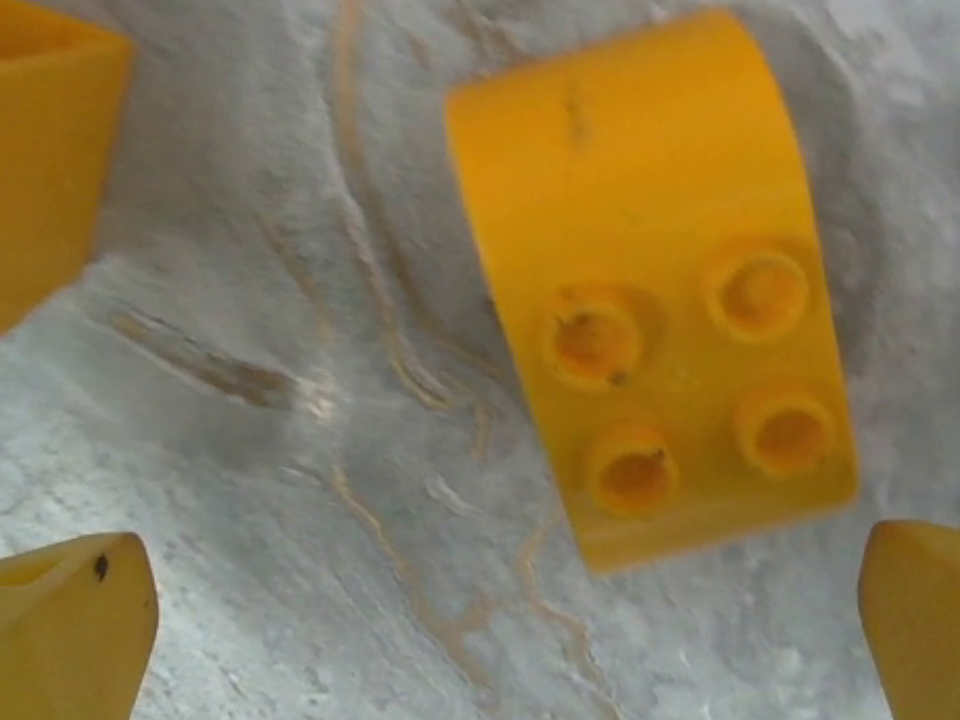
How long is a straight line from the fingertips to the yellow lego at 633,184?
0.047m
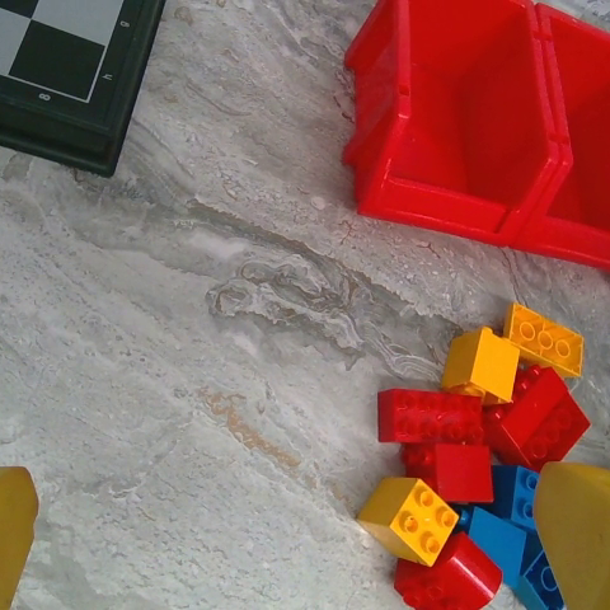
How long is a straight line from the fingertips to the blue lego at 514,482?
0.251m
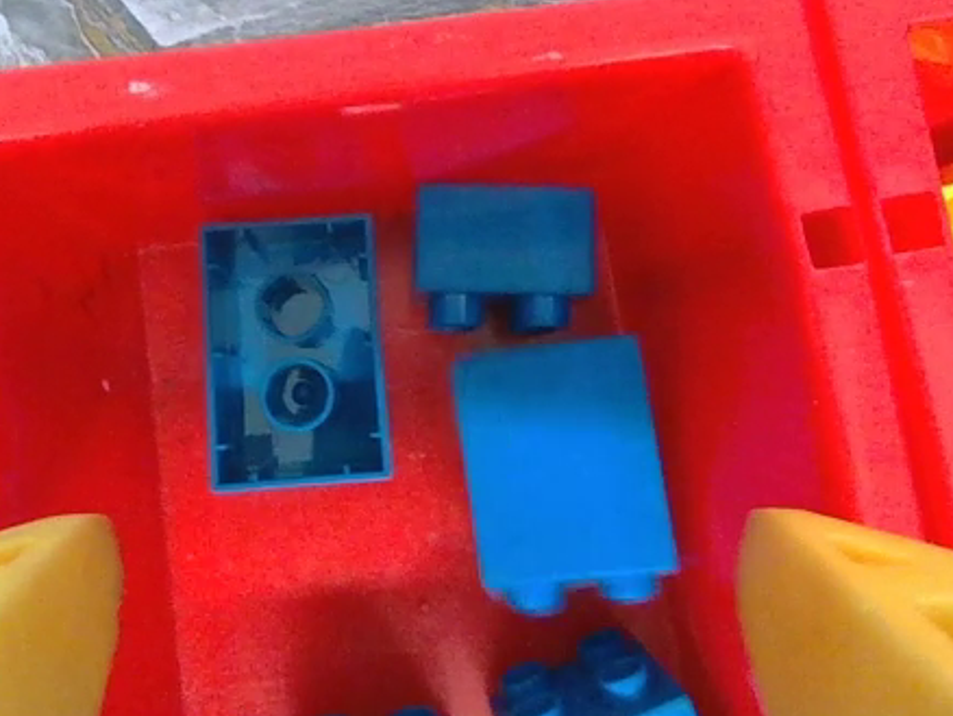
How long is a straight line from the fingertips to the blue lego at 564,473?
0.056m
